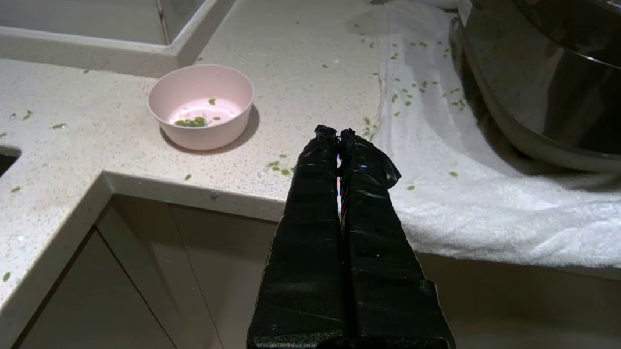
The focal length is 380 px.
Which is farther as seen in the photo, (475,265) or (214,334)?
(214,334)

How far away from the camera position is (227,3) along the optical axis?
0.651 meters

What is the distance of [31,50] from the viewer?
1.683ft

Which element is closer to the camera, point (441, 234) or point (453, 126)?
point (441, 234)

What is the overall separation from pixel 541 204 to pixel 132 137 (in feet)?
1.491

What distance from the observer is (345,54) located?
58.2 cm

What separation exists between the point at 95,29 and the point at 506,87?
507mm

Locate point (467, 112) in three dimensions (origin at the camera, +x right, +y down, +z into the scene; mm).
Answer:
(202, -79, 493)

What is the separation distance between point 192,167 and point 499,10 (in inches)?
14.65

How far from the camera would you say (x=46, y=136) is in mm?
430

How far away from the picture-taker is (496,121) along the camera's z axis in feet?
1.402

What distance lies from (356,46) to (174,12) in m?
0.272

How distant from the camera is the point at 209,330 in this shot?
2.556 ft

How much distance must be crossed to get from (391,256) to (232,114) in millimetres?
411

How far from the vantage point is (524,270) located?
0.435 metres

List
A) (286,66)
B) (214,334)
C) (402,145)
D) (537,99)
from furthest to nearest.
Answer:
(214,334)
(286,66)
(402,145)
(537,99)

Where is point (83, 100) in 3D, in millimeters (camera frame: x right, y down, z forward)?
(-292, -95, 476)

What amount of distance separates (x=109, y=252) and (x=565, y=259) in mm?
506

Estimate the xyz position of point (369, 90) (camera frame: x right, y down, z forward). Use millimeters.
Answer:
(80, -115, 522)

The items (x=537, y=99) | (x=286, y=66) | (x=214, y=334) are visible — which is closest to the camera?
(x=537, y=99)

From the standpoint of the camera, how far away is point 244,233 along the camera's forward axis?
0.467 m

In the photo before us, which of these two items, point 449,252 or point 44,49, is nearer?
point 449,252

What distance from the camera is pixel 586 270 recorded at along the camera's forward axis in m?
0.376
